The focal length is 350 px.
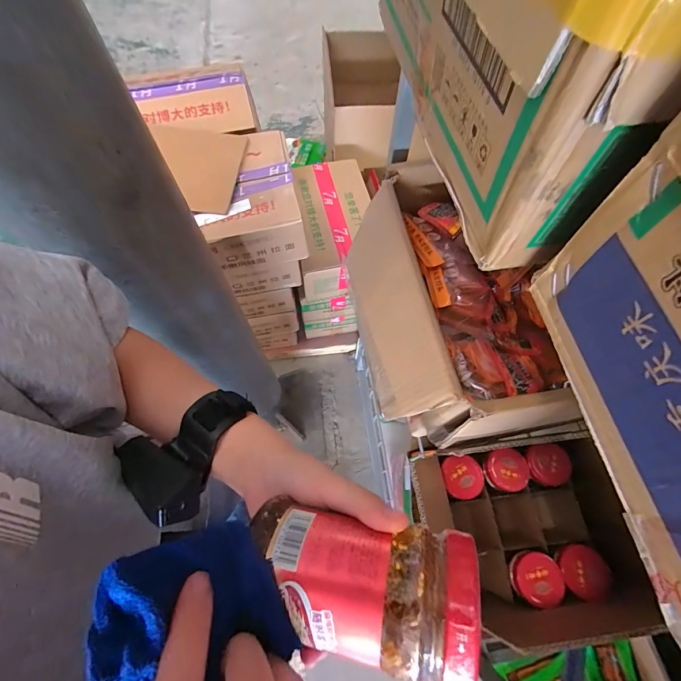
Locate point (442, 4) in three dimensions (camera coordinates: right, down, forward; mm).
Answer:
(61, -202, 208)

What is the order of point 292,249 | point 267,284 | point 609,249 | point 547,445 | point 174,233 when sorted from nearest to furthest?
point 609,249 < point 174,233 < point 547,445 < point 292,249 < point 267,284

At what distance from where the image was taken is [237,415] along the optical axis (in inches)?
10.04

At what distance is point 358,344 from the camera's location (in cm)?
129.9

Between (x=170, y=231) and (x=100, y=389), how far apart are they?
21.9cm

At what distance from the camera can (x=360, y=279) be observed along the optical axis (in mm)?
548

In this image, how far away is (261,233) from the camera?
660 mm

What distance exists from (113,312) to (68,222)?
8.7 centimetres

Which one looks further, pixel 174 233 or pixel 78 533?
pixel 174 233

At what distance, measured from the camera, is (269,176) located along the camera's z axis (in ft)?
2.290

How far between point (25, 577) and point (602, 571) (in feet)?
2.062

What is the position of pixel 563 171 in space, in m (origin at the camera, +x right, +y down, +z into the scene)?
(0.102, -0.077, 0.158)

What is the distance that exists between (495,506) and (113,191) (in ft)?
2.416

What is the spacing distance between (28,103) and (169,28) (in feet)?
8.090

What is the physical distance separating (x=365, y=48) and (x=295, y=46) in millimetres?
1235

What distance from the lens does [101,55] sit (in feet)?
0.834

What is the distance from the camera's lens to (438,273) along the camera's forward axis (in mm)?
455

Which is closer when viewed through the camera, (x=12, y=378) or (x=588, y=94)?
(x=588, y=94)

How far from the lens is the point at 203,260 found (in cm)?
46.4

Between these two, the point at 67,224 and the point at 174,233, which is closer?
the point at 67,224

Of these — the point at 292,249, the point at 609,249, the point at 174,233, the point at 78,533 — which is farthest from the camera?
the point at 292,249

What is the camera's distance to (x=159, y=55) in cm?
189.7

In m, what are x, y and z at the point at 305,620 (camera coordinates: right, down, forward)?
(-0.016, 0.125, 0.154)
